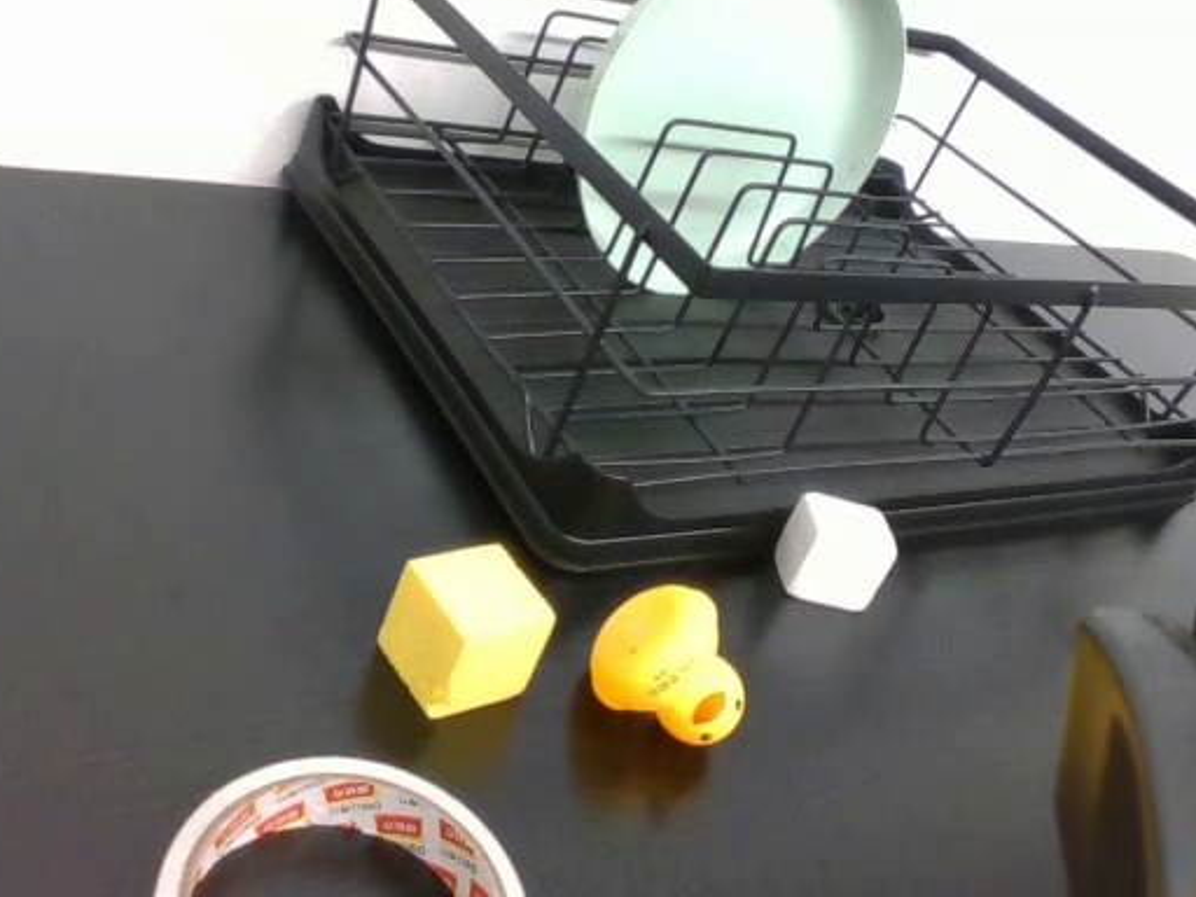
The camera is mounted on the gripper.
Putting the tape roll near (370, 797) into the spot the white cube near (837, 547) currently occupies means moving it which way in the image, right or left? Right
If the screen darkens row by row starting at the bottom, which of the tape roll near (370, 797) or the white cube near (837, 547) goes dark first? The tape roll
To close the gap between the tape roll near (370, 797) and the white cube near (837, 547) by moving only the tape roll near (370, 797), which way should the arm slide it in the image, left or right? Right
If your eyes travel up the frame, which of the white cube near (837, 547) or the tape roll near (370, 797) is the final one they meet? The white cube
